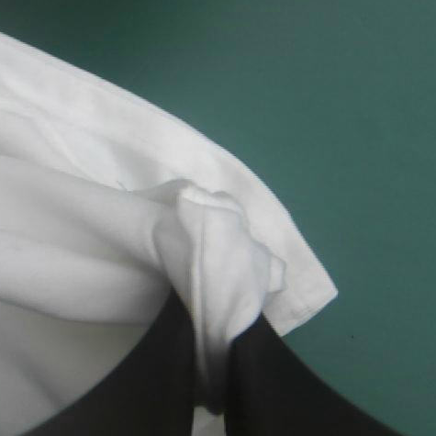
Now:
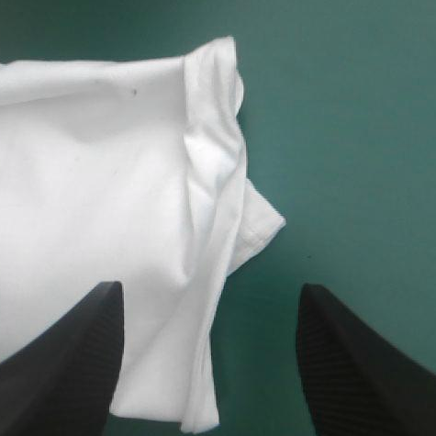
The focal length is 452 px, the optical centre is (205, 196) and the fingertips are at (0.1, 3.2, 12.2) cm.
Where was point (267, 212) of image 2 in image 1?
[322, 283]
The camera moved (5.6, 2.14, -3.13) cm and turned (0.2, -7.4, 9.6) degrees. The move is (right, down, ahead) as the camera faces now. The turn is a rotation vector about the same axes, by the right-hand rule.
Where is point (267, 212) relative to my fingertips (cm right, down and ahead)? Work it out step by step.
Match in image 1: (322, 283)
Lens distortion: small
With the camera's turn undone = (322, 283) rotated by (-0.2, 7.4, -9.6) degrees = (401, 262)
Disparity in x = 401 − 267 = 134 px
Pixels from centre = 401 − 205 = 196 px
Depth = (focal length × move right − pixels from centre × move ahead) / disparity = (452 × 5.6 − 196 × (-3.13)) / 134 = (2531.2 − (-613.48)) / 134 = 3144.68 / 134 = 23.5 cm
Right of the camera = (x − centre x) × depth / focal length = (267 − 205) × 23.5 / 452 = 3.2 cm
Down from the camera = (y − centre y) × depth / focal length = (212 − 196) × 23.5 / 452 = 0.8 cm
From the fingertips = (right, down, depth) − fingertips = (3.2, 0.8, 23.5) − (0.1, 3.2, 12.2) = (3.1, -2.4, 11.3) cm
Between the fingers? no
